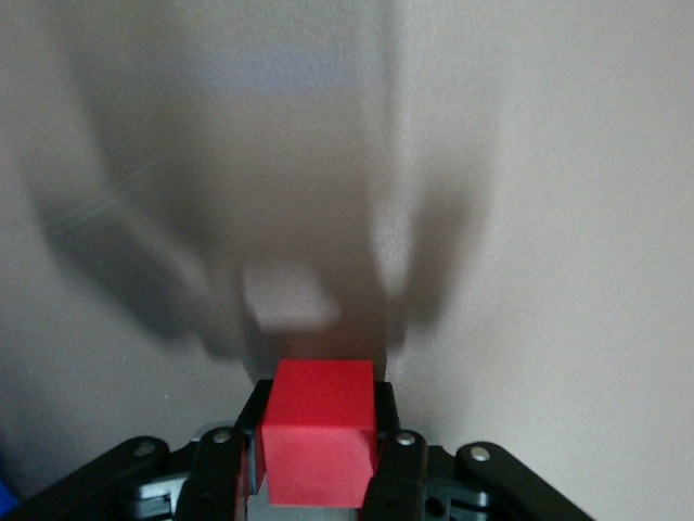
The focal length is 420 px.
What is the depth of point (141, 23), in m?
0.11
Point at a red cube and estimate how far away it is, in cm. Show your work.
Pixel: (320, 445)
Endpoints: (260, 433), (375, 433)
Size in the image = 375 - 260 = 115 px
Actual size: about 3.4 cm
Depth = focal length * actual size / size in the image = 420 * 3.4 / 115 = 12.4 cm
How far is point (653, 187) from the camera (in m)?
0.14
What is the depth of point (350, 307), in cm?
15.5
